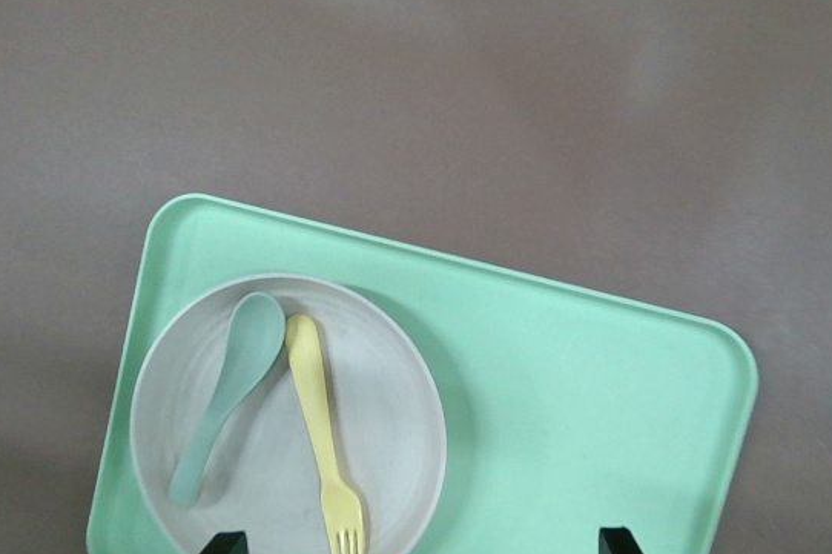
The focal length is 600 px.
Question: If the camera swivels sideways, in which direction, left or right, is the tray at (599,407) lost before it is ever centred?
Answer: left

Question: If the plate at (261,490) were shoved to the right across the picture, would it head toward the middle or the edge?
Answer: the middle

